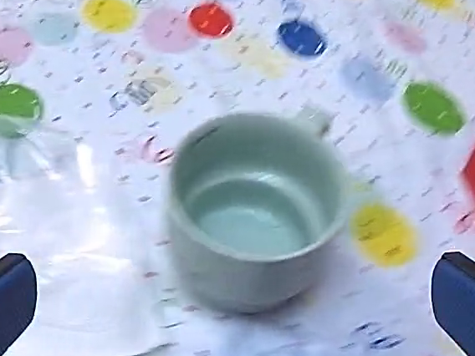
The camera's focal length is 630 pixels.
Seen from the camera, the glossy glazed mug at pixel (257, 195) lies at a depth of 33.6 cm.
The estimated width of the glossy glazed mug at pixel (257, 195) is 8.2 cm.
